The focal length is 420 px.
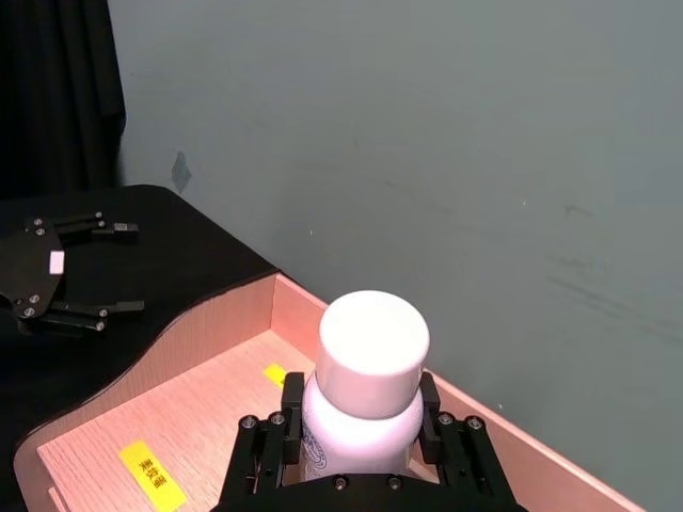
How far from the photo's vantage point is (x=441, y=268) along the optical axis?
1.384 feet

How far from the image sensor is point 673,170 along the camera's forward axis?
0.907ft

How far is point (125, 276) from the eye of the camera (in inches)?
20.66

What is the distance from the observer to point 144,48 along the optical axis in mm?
728

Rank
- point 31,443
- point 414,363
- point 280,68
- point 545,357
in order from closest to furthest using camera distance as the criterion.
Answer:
point 414,363 → point 31,443 → point 545,357 → point 280,68

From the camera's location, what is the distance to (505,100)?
1.112 ft

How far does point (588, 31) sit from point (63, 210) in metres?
0.705

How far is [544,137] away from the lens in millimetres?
326

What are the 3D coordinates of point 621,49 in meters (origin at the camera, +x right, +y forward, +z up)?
(0.190, 0.280, 0.139)

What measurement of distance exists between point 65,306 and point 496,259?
34.3 centimetres

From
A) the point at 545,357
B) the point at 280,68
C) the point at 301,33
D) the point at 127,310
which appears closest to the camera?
the point at 127,310

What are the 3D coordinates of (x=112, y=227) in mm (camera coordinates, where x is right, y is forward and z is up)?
(-184, 339, 23)

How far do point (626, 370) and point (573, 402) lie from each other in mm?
56

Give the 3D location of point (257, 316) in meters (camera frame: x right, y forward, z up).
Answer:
(-0.064, 0.333, -0.048)

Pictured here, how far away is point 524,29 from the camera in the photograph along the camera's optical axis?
12.45 inches

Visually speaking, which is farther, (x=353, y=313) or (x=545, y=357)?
(x=545, y=357)

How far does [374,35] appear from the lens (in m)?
0.408

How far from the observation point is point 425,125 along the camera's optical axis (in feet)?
1.295

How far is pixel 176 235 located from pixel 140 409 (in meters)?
0.417

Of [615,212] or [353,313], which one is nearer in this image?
[353,313]

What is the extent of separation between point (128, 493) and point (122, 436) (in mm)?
37

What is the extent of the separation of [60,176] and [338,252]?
670mm

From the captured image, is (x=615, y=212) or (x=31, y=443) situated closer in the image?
(x=31, y=443)
